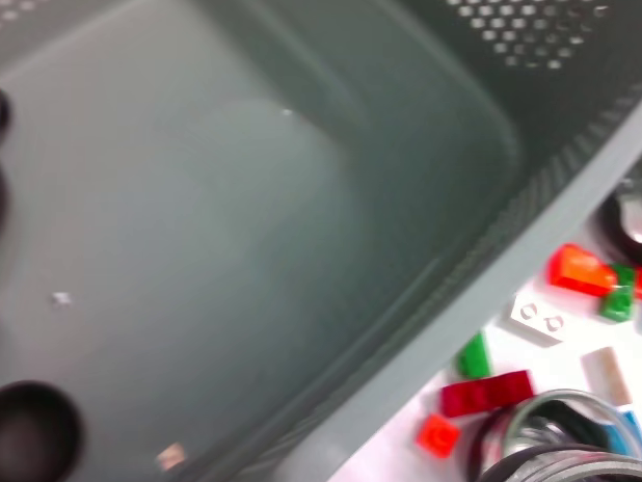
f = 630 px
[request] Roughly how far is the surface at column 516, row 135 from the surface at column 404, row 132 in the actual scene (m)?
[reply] Roughly 0.069 metres.
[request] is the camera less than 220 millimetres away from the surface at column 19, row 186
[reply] No.
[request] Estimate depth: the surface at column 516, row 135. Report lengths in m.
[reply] Roughly 0.390 metres.
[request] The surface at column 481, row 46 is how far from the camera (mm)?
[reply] Roughly 382 millimetres.
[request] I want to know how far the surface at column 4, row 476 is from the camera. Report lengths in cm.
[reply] Roughly 26.8 centimetres.
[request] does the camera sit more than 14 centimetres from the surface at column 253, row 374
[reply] Yes.
